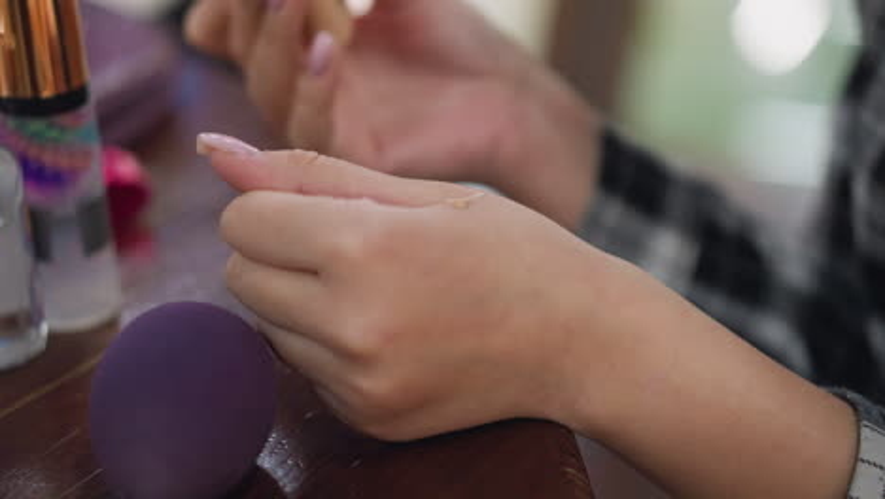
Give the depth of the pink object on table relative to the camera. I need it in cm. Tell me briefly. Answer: 55.9 cm, roughly.
